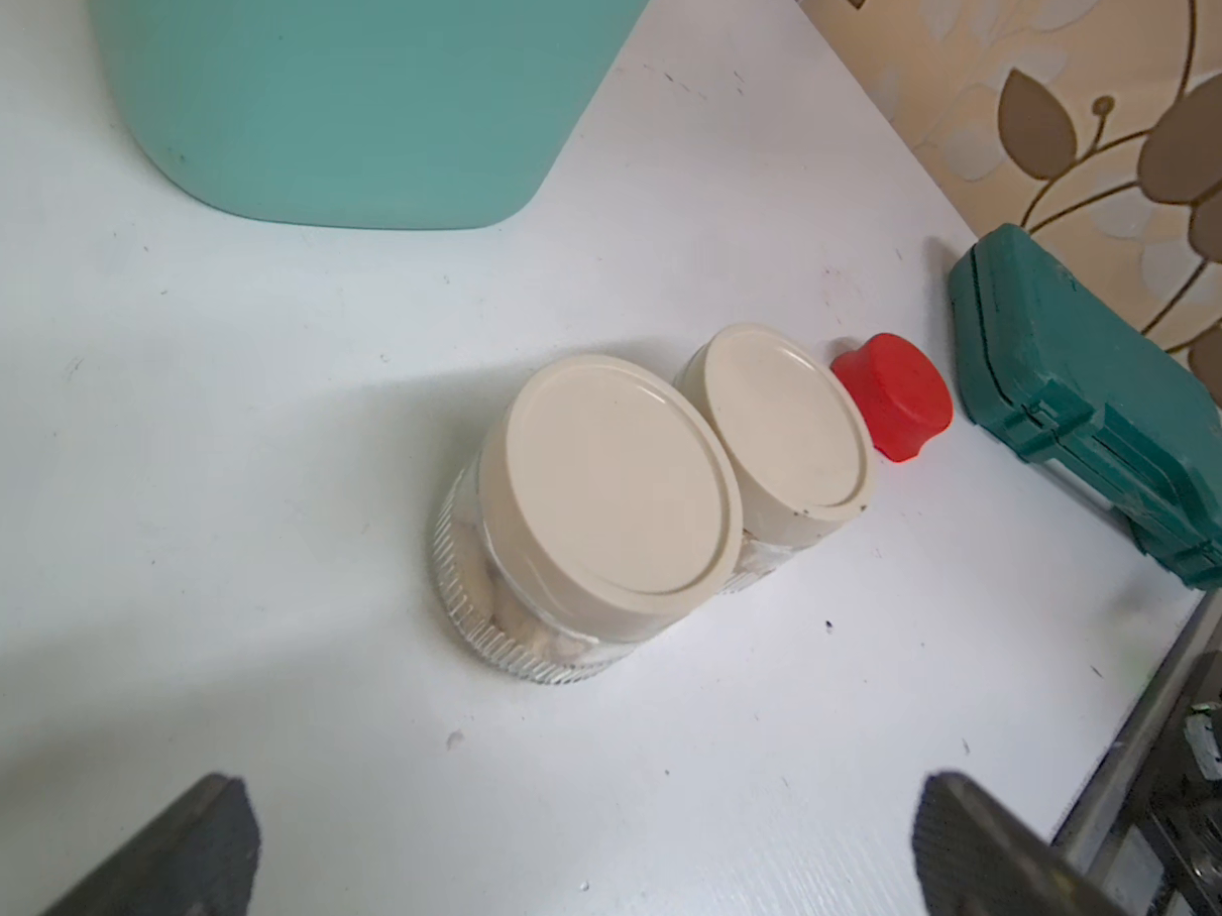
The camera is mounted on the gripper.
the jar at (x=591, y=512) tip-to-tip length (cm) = 9.9
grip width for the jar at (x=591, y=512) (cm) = 7.0
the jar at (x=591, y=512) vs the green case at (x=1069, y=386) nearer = jar
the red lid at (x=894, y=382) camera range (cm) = 38.1
